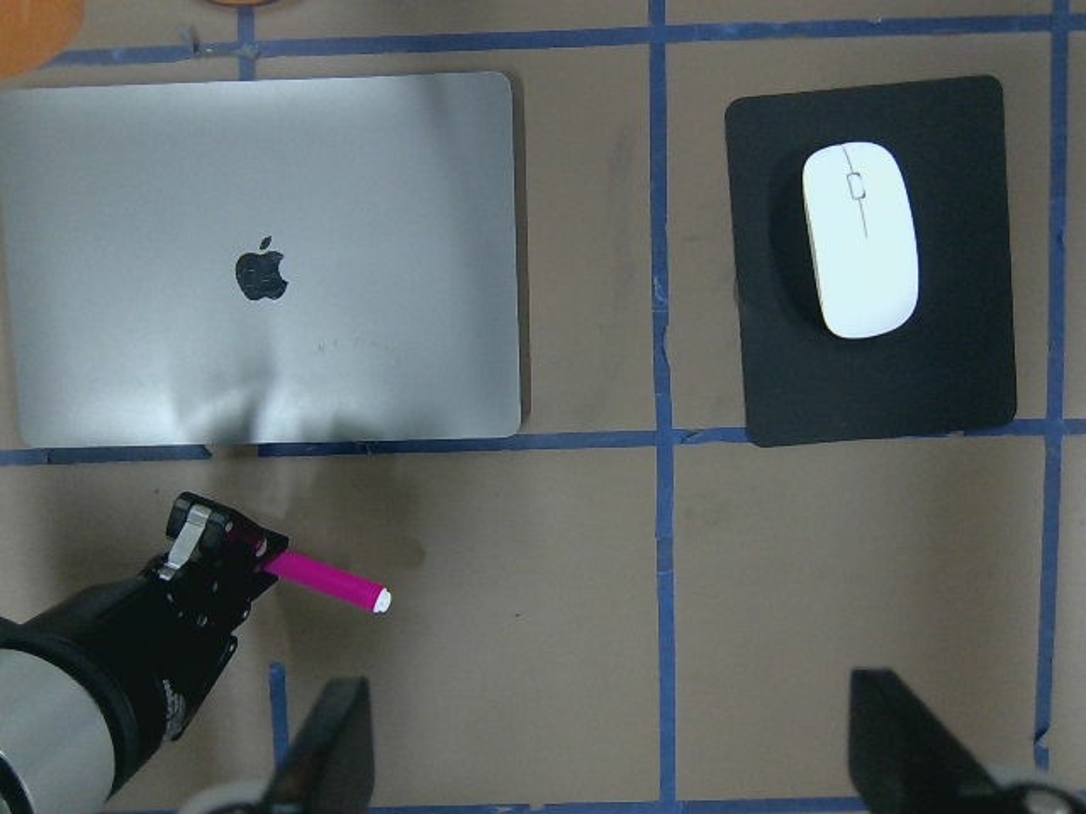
Question: the mouse at (861, 233), width
(A) 1.0 inches
(B) 2.3 inches
(C) 1.5 inches
(D) 3.6 inches
Answer: (B) 2.3 inches

